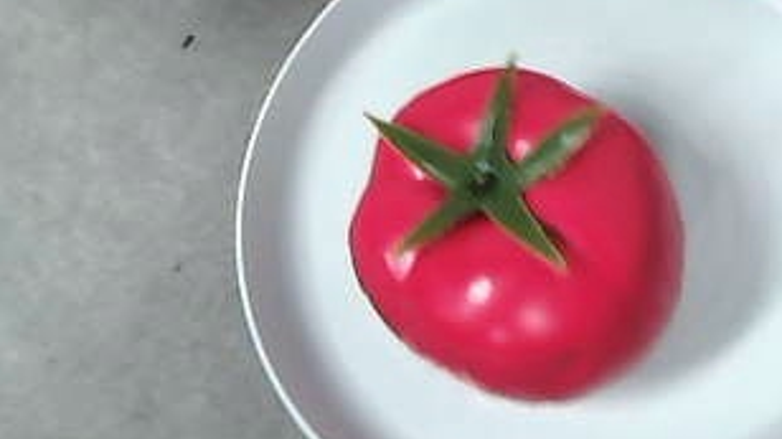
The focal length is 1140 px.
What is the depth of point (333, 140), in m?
0.343
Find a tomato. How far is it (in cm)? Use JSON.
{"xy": [514, 237], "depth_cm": 25.5}
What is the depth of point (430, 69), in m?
0.341
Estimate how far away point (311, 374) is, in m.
0.320
